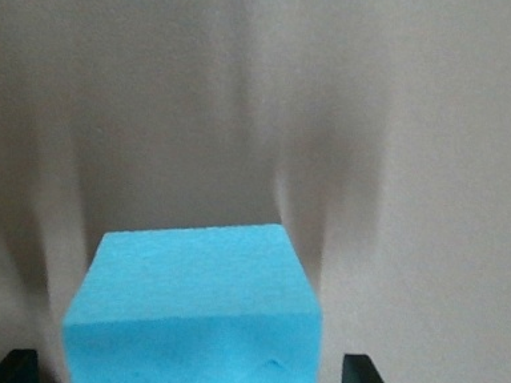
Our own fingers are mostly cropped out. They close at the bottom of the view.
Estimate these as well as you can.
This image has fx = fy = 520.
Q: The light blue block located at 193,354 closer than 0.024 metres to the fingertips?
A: no
